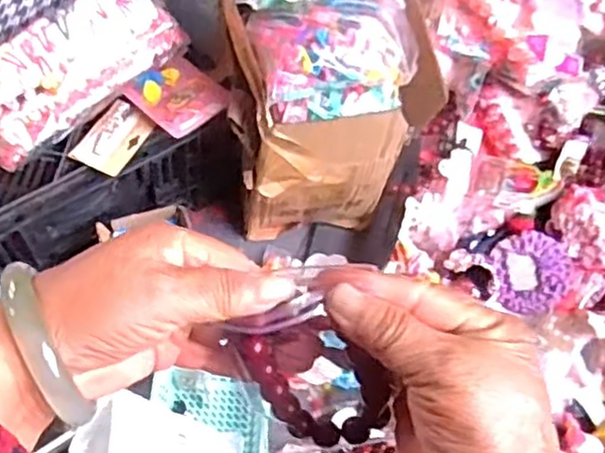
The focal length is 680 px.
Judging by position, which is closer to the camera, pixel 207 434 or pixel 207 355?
pixel 207 355

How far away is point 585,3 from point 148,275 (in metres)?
0.902

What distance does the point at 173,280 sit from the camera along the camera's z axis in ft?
0.874

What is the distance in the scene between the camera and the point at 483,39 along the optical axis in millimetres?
963

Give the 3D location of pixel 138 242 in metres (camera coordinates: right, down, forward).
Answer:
(-0.070, 0.007, 0.283)

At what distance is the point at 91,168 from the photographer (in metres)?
0.686

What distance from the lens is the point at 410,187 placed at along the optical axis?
34.61 inches

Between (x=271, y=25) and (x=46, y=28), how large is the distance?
22.1 cm

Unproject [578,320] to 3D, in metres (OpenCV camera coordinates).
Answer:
(0.309, 0.110, 0.829)

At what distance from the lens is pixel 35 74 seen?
645mm

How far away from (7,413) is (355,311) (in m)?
0.150

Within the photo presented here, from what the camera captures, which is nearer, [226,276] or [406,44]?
[226,276]

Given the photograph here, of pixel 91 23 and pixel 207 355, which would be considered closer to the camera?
pixel 207 355

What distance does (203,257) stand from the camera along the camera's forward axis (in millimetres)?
296

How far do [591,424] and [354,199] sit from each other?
14.19 inches

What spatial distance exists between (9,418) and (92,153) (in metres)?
0.465

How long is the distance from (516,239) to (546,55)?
235mm

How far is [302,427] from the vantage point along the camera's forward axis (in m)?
0.339

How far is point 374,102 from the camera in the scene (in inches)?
27.33

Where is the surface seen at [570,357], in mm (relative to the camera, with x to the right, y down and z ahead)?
(300, 152, 822)

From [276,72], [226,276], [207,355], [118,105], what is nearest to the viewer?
[226,276]

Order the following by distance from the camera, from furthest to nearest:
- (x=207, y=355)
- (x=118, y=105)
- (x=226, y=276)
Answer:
1. (x=118, y=105)
2. (x=207, y=355)
3. (x=226, y=276)

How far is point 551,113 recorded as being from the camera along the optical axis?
978mm
